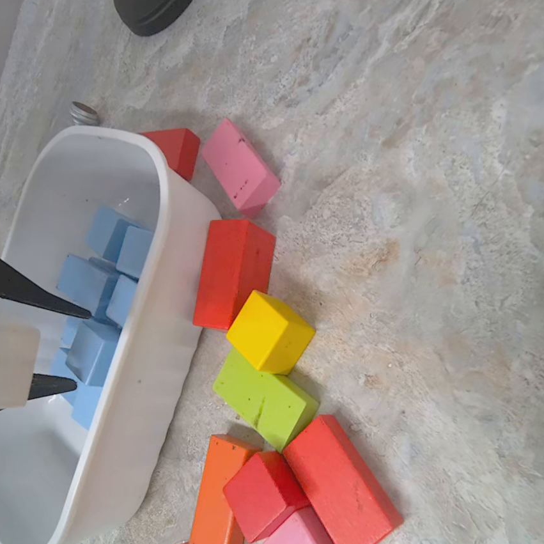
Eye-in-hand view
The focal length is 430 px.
gripper aperture needed for the yellow block at (x=270, y=335)? (in cm) Reply in plain English. Best guess: 4.0 centimetres.
How far off is the blue block at (x=96, y=341) from whoever took this picture? (in cm) Reply in plain English. 30.1 centimetres.
the green block at (x=270, y=401) how wide
(in cm) Reply in plain English. About 3.2 centimetres.
